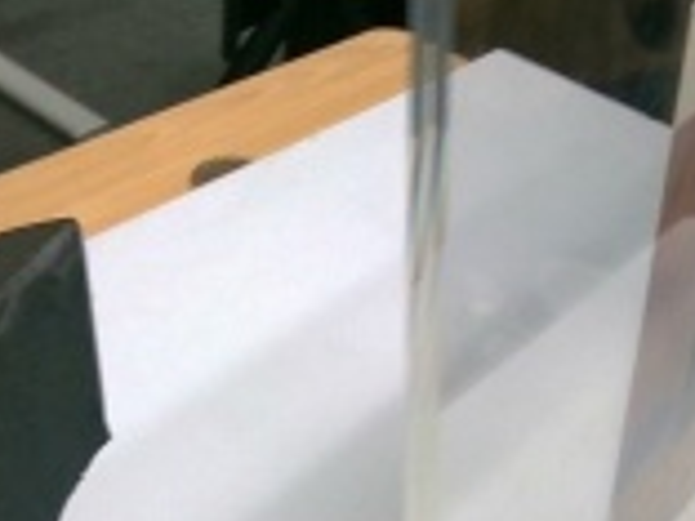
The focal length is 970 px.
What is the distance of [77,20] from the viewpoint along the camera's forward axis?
214.7 centimetres

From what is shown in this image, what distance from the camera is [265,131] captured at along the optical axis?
623 mm

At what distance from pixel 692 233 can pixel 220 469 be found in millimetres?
232

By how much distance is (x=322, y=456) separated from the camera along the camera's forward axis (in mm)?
386

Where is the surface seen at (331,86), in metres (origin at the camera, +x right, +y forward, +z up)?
(-0.009, 0.681, 0.120)

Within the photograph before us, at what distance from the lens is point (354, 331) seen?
449 millimetres

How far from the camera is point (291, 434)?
394 millimetres

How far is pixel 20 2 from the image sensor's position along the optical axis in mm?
2192

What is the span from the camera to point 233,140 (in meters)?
0.609

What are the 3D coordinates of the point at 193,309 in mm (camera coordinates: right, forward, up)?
(-70, 450, -23)

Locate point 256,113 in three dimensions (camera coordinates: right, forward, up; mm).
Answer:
(-58, 639, 95)

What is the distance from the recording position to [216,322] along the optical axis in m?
0.444

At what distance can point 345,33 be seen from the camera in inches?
66.72

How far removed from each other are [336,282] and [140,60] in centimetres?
165.9
